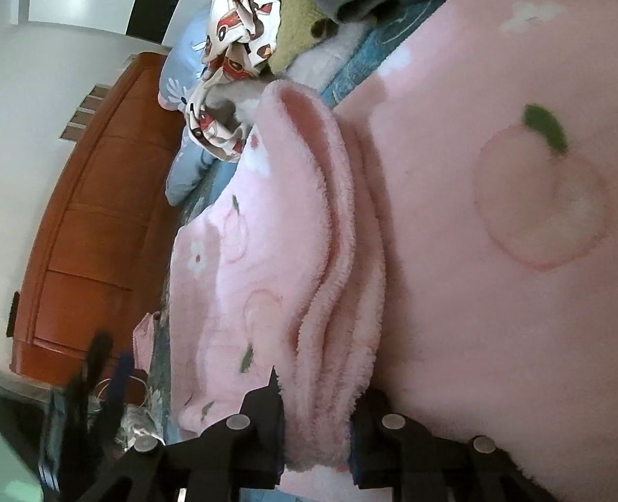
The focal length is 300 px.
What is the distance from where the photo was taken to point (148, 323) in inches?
38.21

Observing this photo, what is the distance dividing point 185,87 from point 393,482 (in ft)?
4.28

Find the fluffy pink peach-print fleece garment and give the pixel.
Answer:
(487, 224)

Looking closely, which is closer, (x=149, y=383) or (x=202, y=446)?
(x=202, y=446)

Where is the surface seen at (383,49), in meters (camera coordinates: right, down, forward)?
(0.063, -0.177, 0.212)

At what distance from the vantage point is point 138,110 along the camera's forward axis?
1185mm

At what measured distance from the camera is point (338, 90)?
10.28 inches

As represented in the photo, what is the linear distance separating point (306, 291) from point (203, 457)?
64 mm

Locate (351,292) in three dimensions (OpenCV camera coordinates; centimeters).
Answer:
(1.5, 1.5, 10.7)

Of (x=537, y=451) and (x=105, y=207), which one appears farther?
(x=105, y=207)

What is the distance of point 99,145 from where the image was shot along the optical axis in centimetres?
105.5

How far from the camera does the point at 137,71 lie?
1.25 metres

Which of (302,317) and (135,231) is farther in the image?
(135,231)

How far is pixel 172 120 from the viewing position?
1.26 meters

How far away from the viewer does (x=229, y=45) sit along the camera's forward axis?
332 millimetres

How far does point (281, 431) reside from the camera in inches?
3.07

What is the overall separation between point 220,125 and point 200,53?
70.6 cm
